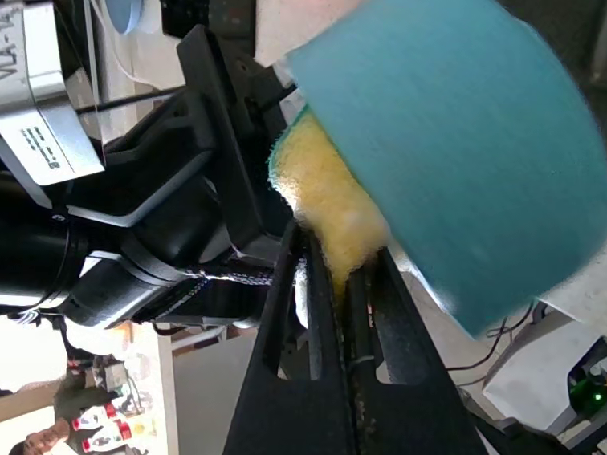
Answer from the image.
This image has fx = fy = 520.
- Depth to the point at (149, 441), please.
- around 1.62 m
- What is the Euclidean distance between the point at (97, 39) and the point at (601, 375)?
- around 1.30 m
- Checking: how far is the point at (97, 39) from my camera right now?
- around 1.21 m
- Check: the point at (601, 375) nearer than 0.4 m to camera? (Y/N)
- N
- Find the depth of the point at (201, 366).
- around 1.97 m
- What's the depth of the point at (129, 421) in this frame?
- around 1.69 m
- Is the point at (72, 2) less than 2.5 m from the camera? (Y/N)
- Y
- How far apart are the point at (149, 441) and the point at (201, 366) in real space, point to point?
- around 0.39 m
